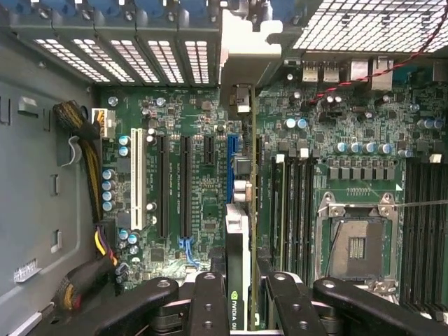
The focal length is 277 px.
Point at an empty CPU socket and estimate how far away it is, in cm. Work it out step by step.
Location: (357, 241)
Edge pixels: (315, 235), (397, 237)
Size in pixels = √((397 - 315)² + (237 - 235)²) = 82 px
Real size ≈ 7.7 cm
Depth = focal length × real size / size in pixels = 277 × 7.7 / 82 = 26.0 cm
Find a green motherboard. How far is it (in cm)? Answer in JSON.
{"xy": [197, 231], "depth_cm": 24.8}
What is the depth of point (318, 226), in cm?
25.0
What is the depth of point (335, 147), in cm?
24.4
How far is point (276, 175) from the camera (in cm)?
23.6
